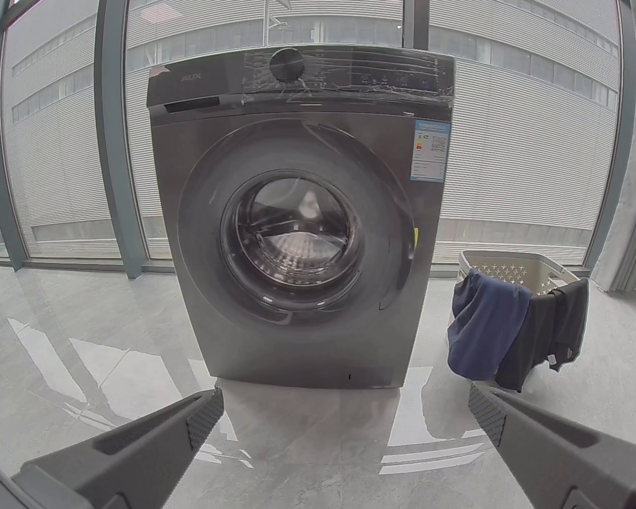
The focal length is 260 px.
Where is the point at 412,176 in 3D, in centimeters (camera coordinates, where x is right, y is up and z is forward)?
(17.2, 14.5, 45.0)

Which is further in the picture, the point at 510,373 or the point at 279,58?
the point at 510,373

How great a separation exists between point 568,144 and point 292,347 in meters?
1.767

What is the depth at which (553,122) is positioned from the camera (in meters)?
0.998

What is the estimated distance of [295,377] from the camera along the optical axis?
0.696 metres

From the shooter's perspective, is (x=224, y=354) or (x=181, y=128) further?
(x=224, y=354)

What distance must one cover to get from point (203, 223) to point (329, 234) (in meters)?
0.255

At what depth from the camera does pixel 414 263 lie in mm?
523

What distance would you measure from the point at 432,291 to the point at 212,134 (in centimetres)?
115.3

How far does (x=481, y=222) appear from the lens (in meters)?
1.268

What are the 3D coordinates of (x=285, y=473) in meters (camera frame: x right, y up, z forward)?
(-0.085, -0.506, 0.492)

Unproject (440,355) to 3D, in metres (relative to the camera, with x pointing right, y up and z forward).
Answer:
(0.424, -0.356, 0.817)

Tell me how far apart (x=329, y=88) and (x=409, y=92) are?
13.4cm

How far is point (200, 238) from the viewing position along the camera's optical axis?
0.515m

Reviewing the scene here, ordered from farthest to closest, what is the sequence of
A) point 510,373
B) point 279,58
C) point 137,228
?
point 137,228 > point 510,373 > point 279,58

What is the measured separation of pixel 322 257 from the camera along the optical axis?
1.814 feet

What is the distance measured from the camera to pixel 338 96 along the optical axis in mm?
402

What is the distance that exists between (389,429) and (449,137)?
69.8 centimetres

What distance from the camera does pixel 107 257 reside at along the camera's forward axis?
147.9 cm

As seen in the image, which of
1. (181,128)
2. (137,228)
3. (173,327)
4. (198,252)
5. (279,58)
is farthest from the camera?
(137,228)

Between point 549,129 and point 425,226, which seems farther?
point 549,129

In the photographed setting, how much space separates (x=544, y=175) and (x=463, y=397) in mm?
1314

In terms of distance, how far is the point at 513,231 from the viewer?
50.12 inches
